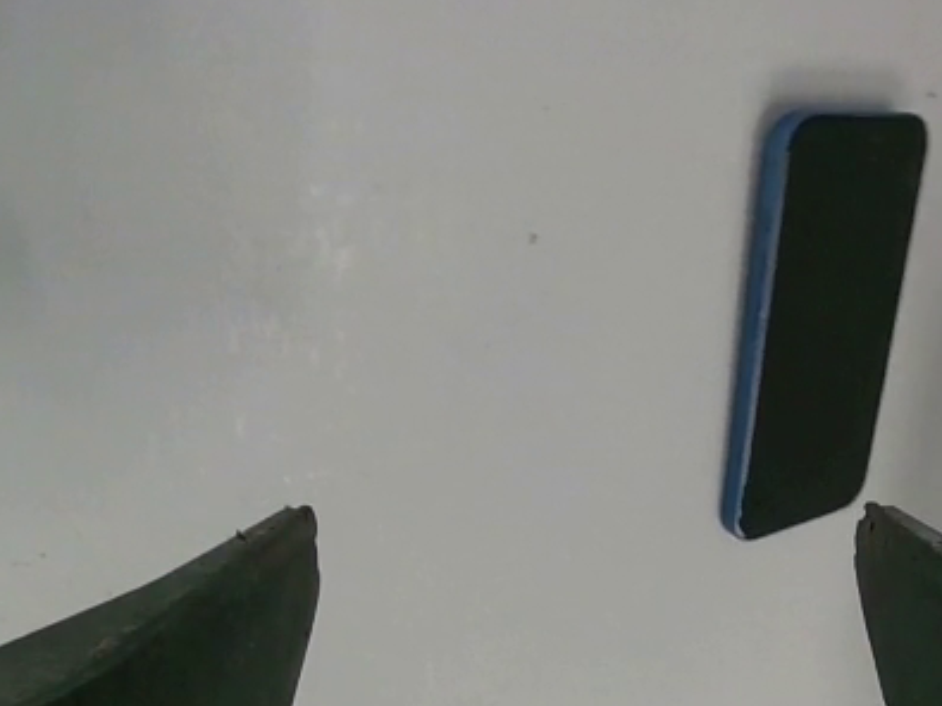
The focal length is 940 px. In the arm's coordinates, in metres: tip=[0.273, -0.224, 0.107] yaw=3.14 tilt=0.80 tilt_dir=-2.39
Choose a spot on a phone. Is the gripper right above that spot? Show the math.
Phone: pixel (840, 172)
Going straight down, the gripper lands at: (341, 362)
Error right in the image: about 0.164 m
Error up in the image: about 0.031 m
Image right, in the arm's axes = (cos(yaw), sin(yaw)) = (cos(3.14), sin(3.14)) = (-1.000, 0.002)
Image up, in the arm's axes = (-sin(yaw), cos(yaw)) = (-0.002, -1.000)
Move = error right * image right + error up * image up = 0.164 * (-1.000, 0.002) + 0.031 * (-0.002, -1.000) = (-0.164, -0.031) m
New position = tip + move = (0.273, -0.224) + (-0.164, -0.031) = (0.109, -0.255) m
Length of the move = sqrt((-0.164)^2 + (-0.031)^2) = 0.167 m
Lined up (within 0.02 m)? 0.167 >= 0.02, so no
